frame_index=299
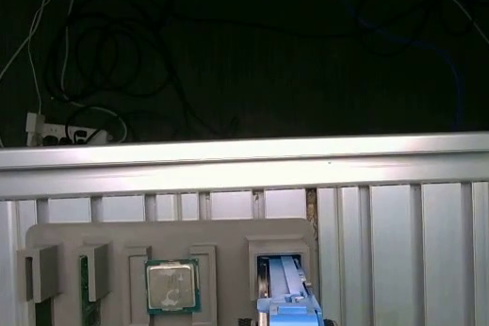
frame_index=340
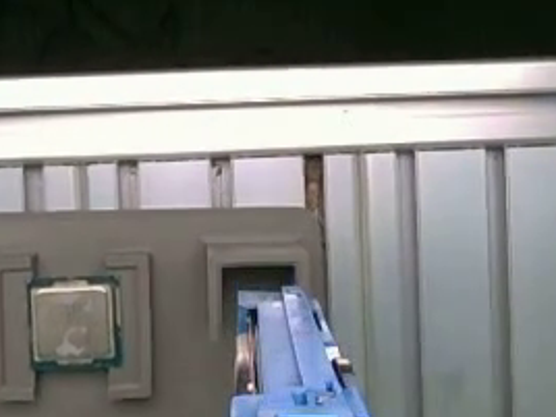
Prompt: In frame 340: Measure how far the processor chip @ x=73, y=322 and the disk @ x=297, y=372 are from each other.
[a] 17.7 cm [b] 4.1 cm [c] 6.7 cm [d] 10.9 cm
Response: a

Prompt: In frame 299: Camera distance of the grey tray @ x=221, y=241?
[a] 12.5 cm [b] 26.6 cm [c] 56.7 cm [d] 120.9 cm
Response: b

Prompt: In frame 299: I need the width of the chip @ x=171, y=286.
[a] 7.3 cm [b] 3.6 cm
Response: b

